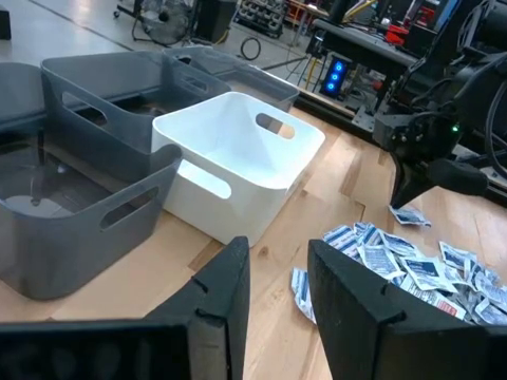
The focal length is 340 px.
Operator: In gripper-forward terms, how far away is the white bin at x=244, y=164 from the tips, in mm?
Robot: 366mm
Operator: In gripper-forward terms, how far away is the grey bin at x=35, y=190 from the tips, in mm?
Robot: 217mm
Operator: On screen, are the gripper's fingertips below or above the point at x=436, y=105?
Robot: below
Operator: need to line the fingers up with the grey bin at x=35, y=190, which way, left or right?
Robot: left
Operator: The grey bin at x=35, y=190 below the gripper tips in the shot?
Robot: no
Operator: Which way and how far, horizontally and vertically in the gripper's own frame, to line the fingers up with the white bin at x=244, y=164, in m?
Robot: left by 0.021m, then down by 0.074m
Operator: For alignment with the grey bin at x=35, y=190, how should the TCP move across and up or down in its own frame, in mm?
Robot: left by 224mm, then down by 59mm
